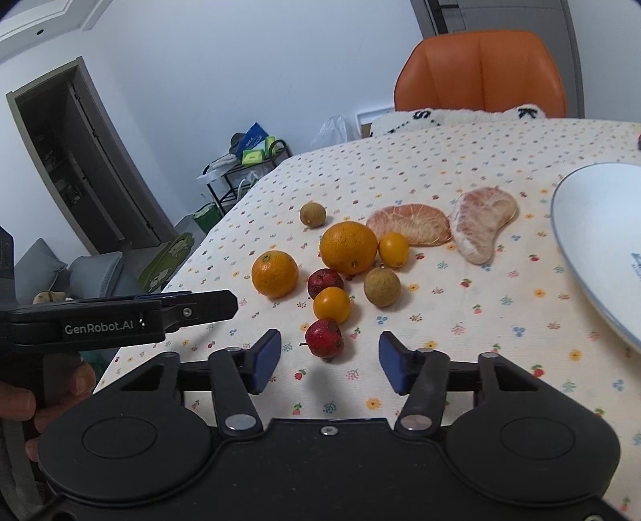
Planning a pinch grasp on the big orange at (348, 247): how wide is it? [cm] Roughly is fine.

around 4 cm

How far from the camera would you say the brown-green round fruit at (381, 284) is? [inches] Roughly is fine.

around 7 in

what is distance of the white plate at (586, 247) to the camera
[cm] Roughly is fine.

around 15 cm

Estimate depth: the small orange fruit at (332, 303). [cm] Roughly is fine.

around 19 cm

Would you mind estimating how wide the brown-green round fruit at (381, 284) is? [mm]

around 24 mm

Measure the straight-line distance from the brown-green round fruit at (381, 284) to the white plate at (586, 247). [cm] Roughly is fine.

around 15 cm

